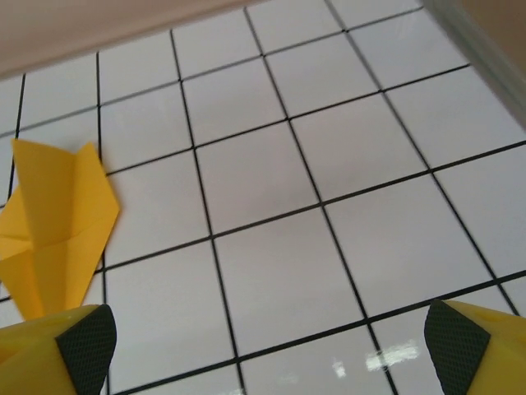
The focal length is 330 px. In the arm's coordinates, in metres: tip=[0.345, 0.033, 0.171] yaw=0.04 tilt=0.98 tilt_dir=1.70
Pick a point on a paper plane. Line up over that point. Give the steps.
Paper plane: pixel (57, 222)
Where the gripper would land: (302, 358)
Offset right in the picture ≈ -0.216 m
Offset up in the picture ≈ 0.116 m
Picture right, in the arm's axes = (cos(yaw), sin(yaw)) = (cos(0.04), sin(0.04)) = (0.999, 0.040)
Picture up, in the arm's axes = (-sin(yaw), cos(yaw)) = (-0.040, 0.999)
Move = offset right × picture right + offset up × picture up = -0.216 × (0.999, 0.040) + 0.116 × (-0.040, 0.999) = (-0.220, 0.107) m
Target = tip + move = (0.345, 0.033) + (-0.220, 0.107) = (0.125, 0.140) m
Length of the move = √((-0.220)² + 0.107²) = 0.245 m
Lined up before the move (within 0.02 m)? 0.245 ≥ 0.02, so no
